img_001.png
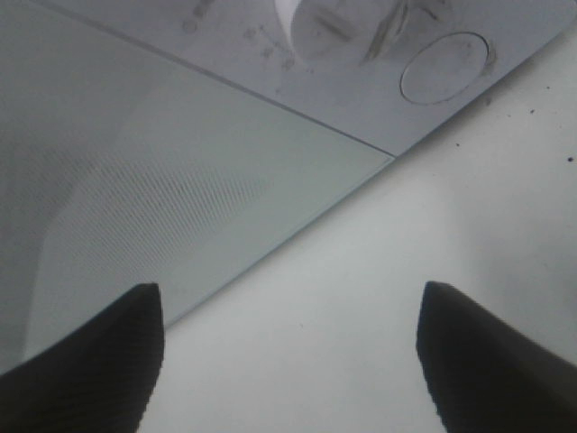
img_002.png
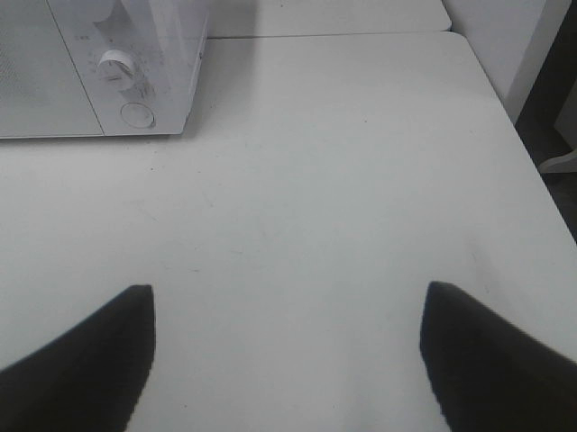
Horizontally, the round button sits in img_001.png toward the right.
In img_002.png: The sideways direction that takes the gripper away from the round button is right.
